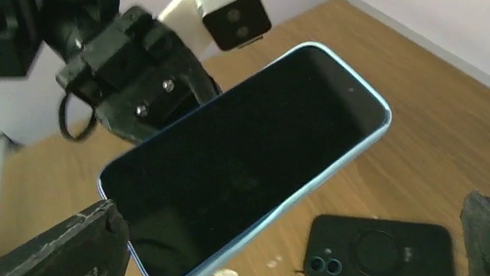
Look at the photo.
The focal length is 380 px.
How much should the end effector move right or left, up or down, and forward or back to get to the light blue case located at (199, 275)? left: 4.2 centimeters, then down: 7.6 centimeters, then forward: 4.2 centimeters
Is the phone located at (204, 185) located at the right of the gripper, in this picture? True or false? false
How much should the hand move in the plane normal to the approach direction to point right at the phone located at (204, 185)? left: 4.4 centimeters, then down: 5.3 centimeters
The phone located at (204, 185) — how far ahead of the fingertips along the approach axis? 7.5 centimeters
